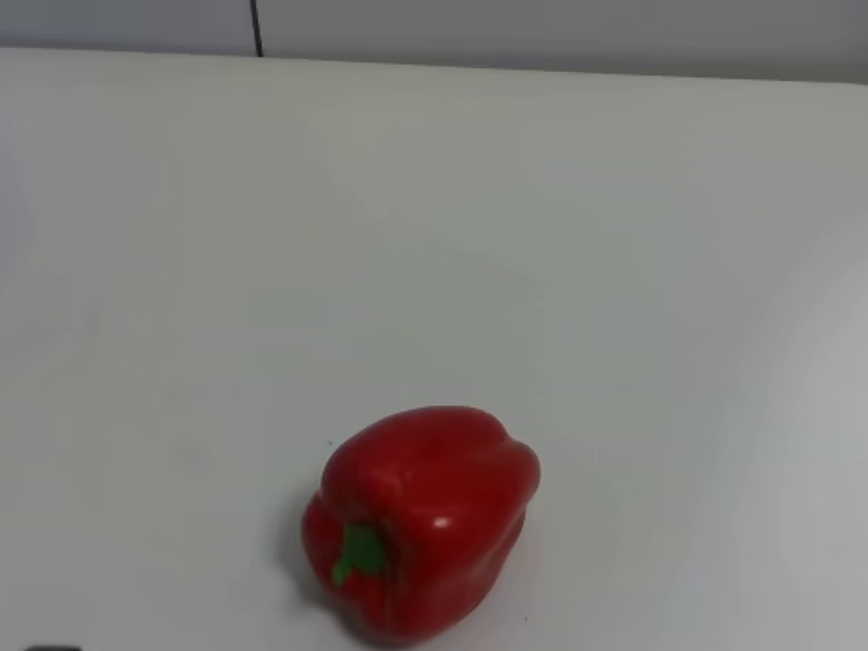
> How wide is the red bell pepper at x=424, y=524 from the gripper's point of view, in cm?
8.9
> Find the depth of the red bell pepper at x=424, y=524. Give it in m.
0.367
